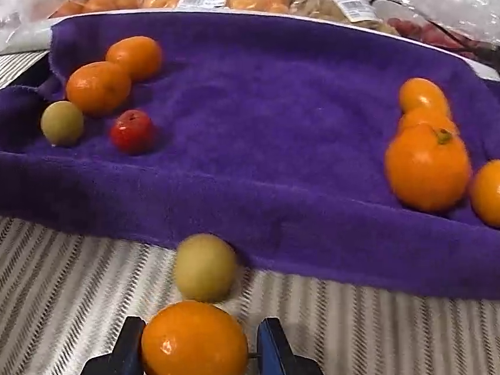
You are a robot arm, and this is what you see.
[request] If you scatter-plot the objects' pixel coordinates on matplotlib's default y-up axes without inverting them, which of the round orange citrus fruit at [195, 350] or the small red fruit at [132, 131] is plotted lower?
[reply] the small red fruit
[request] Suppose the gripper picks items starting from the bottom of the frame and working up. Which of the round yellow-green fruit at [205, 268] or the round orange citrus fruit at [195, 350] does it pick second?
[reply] the round yellow-green fruit
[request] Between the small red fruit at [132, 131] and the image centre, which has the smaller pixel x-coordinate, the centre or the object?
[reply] the object
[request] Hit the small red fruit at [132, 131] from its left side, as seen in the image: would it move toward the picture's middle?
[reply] yes
